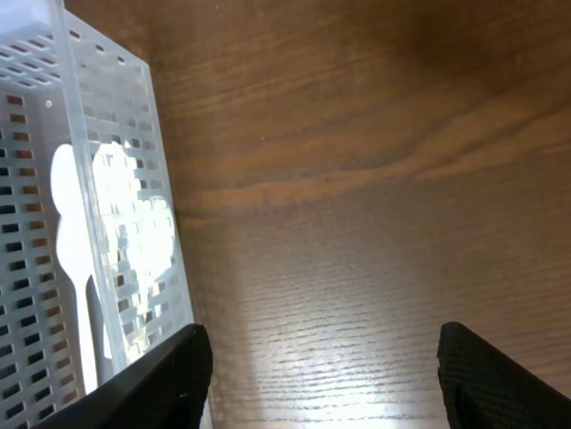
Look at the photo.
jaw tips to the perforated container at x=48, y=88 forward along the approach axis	23.5 cm
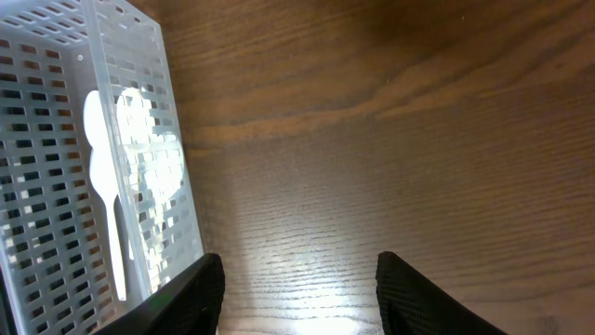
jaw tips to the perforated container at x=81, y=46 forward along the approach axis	23.3 cm
